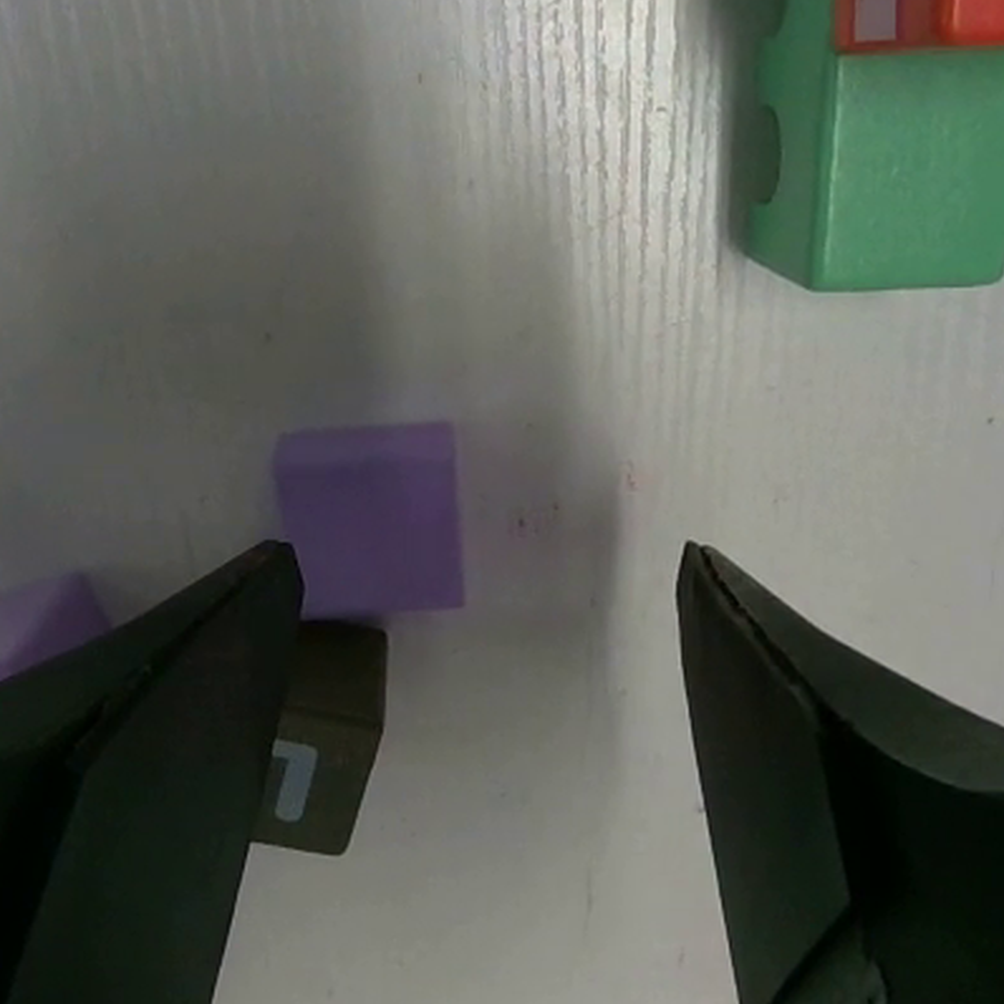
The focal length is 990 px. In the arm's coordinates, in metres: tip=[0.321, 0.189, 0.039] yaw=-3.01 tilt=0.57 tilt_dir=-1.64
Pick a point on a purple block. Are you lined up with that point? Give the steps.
Purple block: pixel (367, 495)
Going straight down, the gripper lands at: (472, 500)
Error right in the picture ≈ -0.018 m
Error up in the picture ≈ 0.007 m
Picture right, in the arm's axes = (cos(yaw), sin(yaw)) = (cos(-3.01), sin(-3.01)) = (-0.991, -0.131)
Picture up, in the arm's axes = (-sin(yaw), cos(yaw)) = (0.131, -0.991)
Move = error right · picture right + error up · picture up = -0.018 · (-0.991, -0.131) + 0.007 · (0.131, -0.991) = (0.019, -0.005) m
Goal = tip + move = (0.321, 0.189) + (0.019, -0.005) = (0.340, 0.184) m
Distance to move = √(0.019² + (-0.005)²) = 0.01965 m
Lined up (within 0.02 m)? 0.01965 < 0.02, so yes
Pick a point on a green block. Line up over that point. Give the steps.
Green block: pixel (899, 142)
Going straight down, the gripper lands at: (472, 500)
Error right in the picture ≈ 0.056 m
Error up in the picture ≈ 0.062 m
Picture right, in the arm's axes = (cos(yaw), sin(yaw)) = (cos(-3.01), sin(-3.01)) = (-0.991, -0.131)
Picture up, in the arm's axes = (-sin(yaw), cos(yaw)) = (0.131, -0.991)
Move = error right · picture right + error up · picture up = 0.056 · (-0.991, -0.131) + 0.062 · (0.131, -0.991) = (-0.047, -0.069) m
Goal = tip + move = (0.321, 0.189) + (-0.047, -0.069) = (0.274, 0.120) m
Distance to move = √((-0.047)² + (-0.069)²) = 0.083 m
Lined up before moving (within 0.02 m)? 0.083 ≥ 0.02, so no
